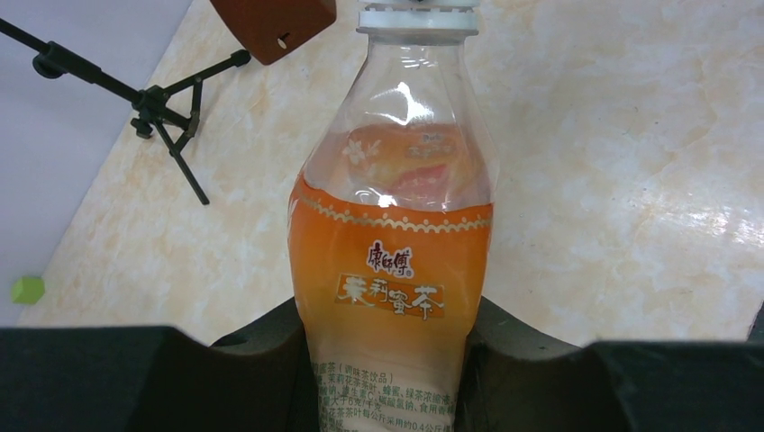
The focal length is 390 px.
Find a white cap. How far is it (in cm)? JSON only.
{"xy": [436, 18], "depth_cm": 8.7}
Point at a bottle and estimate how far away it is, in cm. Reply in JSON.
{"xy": [391, 200], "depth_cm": 8.0}
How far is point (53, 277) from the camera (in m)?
0.53
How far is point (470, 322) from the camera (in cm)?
8.1
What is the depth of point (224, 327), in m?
0.36
